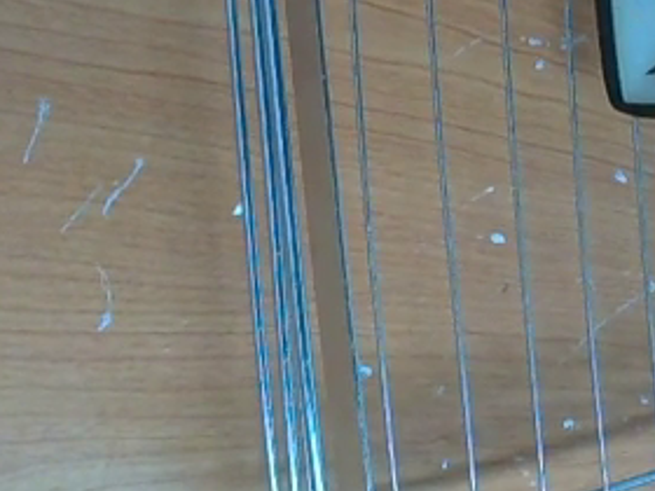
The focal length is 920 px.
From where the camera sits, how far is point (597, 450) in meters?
0.366

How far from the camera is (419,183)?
32.8 cm

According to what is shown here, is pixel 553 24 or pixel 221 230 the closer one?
pixel 221 230

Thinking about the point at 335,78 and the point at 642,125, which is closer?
the point at 335,78

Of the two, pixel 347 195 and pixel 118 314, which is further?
pixel 347 195

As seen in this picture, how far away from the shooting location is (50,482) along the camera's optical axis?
0.891ft

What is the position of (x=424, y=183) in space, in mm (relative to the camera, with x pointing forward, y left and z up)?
(329, -35, 23)

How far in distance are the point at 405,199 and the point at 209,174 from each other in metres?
0.073

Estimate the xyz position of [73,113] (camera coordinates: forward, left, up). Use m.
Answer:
(0.274, 0.076, 0.040)

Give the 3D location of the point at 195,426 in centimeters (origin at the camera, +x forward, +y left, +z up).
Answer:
(29.1, 4.1, -5.6)

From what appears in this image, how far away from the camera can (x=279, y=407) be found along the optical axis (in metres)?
0.298

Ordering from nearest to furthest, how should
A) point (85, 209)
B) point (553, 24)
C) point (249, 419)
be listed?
point (85, 209) → point (249, 419) → point (553, 24)

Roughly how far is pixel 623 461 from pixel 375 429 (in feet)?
0.391

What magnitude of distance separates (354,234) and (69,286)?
3.82 inches

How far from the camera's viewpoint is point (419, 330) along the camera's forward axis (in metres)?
0.329

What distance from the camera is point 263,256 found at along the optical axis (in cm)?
29.9

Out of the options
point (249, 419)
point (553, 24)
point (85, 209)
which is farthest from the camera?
point (553, 24)

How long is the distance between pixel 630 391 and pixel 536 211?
88 mm

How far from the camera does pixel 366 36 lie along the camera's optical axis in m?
0.319

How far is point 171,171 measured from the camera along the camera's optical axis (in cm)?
28.8

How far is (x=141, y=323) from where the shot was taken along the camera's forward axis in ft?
0.930

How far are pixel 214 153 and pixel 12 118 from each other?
6.2 cm

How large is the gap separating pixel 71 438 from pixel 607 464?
210 millimetres
